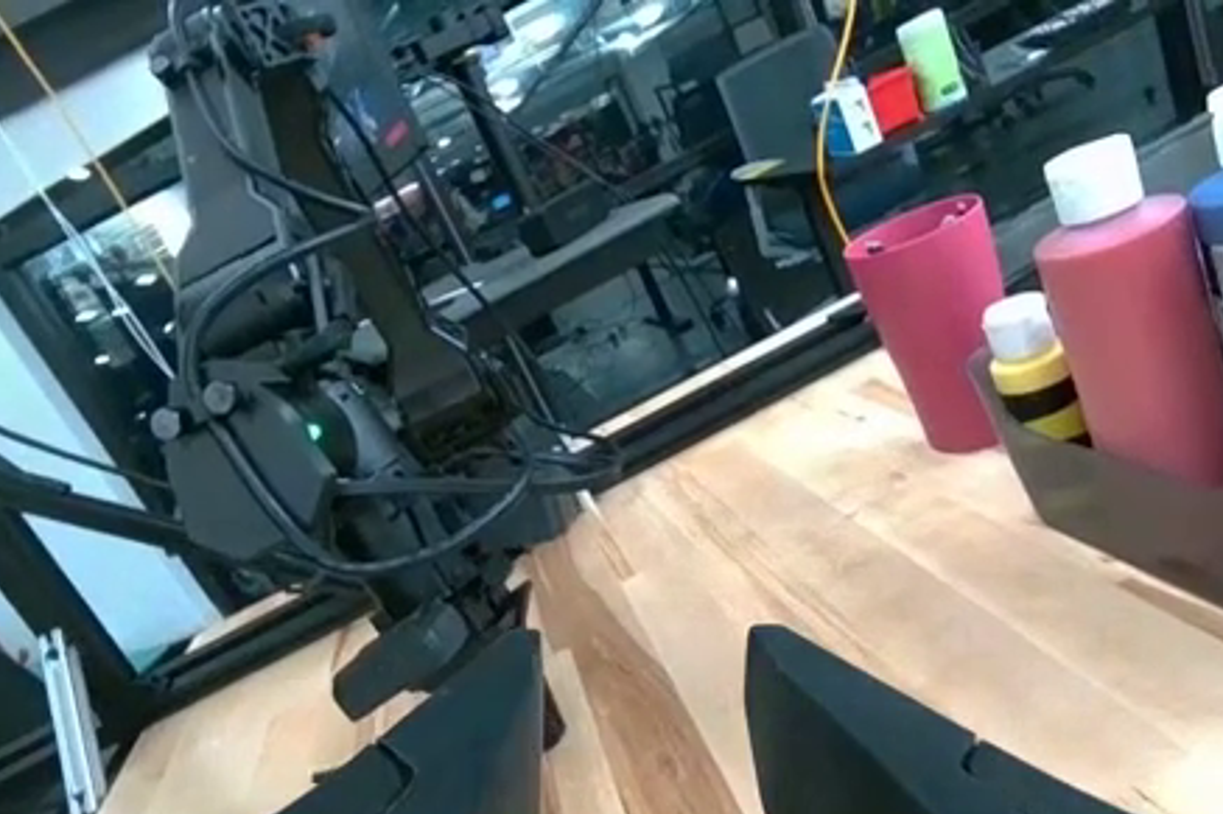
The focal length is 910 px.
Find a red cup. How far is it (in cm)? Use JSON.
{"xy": [924, 267], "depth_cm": 48.1}
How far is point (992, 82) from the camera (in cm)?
238.7
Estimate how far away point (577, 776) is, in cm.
42.8
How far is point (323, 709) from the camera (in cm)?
62.9
